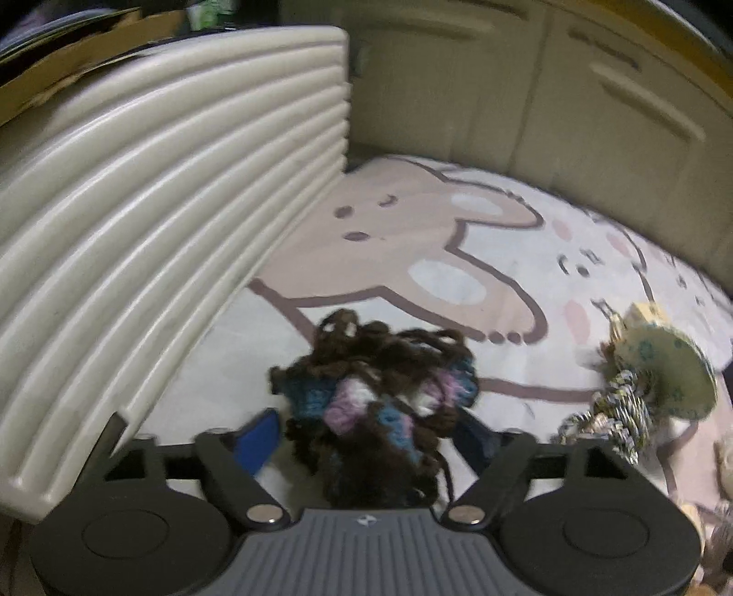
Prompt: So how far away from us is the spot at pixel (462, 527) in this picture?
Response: 4.8 cm.

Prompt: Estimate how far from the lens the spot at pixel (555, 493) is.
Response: 5.0 cm.

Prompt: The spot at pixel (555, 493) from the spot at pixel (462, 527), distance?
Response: 2.7 cm.

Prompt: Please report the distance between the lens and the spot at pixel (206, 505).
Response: 4.9 cm.

